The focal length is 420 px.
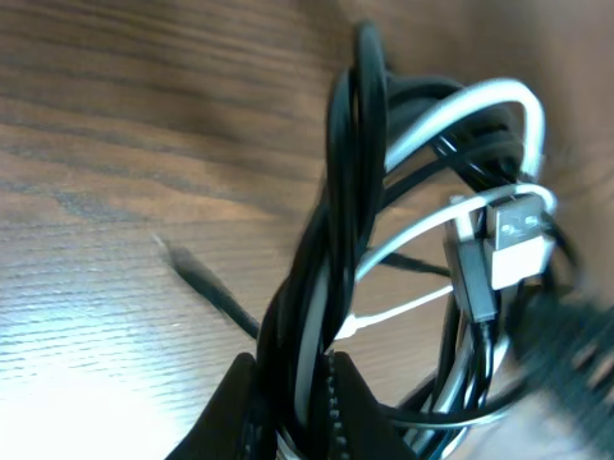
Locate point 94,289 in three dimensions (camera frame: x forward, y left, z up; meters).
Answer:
(0.186, 0.097, -0.027)

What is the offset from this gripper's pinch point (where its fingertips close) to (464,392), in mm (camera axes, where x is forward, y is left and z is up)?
(25, -49, -13)

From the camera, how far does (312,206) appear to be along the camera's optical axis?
239 mm

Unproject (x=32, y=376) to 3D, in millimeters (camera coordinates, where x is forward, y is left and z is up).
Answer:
(178, 121, -64)

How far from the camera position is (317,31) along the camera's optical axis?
0.23m

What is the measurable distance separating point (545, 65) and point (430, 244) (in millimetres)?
177

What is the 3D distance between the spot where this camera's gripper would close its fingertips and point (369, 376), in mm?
198

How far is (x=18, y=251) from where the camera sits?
0.557 ft

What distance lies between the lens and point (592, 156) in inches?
14.96

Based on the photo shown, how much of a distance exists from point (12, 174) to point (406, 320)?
240 millimetres

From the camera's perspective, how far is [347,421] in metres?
0.06

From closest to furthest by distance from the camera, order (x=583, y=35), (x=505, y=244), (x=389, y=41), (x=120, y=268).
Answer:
(x=505, y=244)
(x=120, y=268)
(x=389, y=41)
(x=583, y=35)

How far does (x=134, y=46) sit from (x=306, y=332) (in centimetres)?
16.3

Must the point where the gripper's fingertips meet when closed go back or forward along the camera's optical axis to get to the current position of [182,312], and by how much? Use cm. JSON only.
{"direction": "forward", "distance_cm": 11.3}

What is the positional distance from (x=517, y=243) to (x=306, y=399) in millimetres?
74

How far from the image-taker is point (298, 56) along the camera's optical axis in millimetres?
223

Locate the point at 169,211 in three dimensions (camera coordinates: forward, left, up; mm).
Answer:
(199, 66, 9)

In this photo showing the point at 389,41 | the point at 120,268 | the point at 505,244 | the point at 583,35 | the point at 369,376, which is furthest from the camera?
the point at 583,35

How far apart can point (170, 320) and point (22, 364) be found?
0.212 feet

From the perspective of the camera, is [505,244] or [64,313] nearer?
[505,244]

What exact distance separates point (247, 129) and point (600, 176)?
351 millimetres

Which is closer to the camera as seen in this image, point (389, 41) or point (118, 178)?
point (118, 178)

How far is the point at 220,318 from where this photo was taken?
0.720 feet

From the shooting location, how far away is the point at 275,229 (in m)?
0.23

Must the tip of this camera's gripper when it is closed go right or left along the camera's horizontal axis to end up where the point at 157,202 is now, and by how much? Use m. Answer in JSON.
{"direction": "left", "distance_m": 0.067}

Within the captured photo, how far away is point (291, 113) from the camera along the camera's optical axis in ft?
0.74

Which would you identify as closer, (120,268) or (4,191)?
(4,191)
